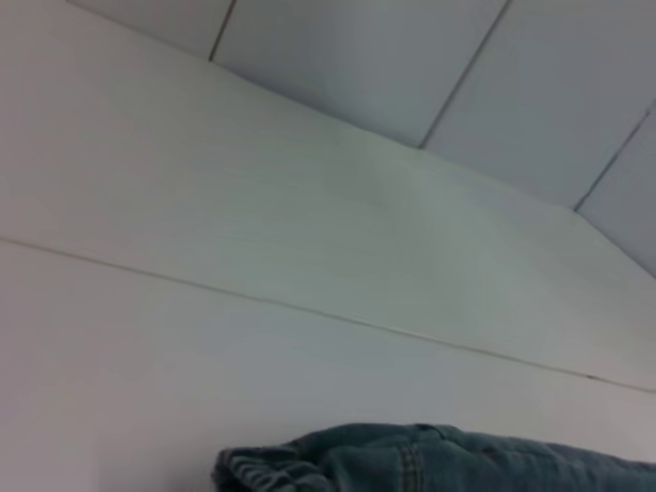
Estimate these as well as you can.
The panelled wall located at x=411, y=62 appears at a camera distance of 96.2 centimetres.
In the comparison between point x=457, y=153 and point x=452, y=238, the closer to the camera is point x=452, y=238.
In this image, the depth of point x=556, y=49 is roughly 103.1 centimetres.
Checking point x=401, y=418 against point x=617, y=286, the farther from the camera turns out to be point x=617, y=286.
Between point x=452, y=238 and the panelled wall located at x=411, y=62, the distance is 35.2 centimetres.
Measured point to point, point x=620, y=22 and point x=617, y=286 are 45.4 centimetres apart.
